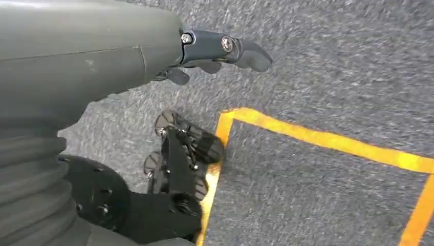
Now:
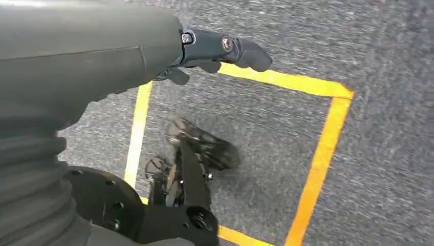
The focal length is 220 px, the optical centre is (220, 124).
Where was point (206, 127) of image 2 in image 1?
[195, 121]
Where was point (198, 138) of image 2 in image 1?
[186, 131]
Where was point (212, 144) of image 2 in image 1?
[200, 137]
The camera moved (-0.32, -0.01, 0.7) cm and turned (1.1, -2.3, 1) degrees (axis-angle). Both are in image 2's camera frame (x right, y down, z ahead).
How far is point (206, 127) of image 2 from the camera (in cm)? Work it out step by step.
In image 1: (195, 121)
Lens distortion: small
Without the rotation = (195, 121) rotated by (-1.1, 2.3, -1) degrees = (204, 126)
Shift in x = 204 - 206 = -2 px, too small to triangulate
Estimated depth ≈ 19.3 cm
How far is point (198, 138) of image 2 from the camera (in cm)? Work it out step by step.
In image 1: (186, 131)
Lens distortion: small
Without the rotation = (186, 131) rotated by (-1.1, 2.3, -1) degrees = (195, 136)
Shift in x = 195 - 198 = -3 px, too small to triangulate
Estimated depth ≈ 19.4 cm
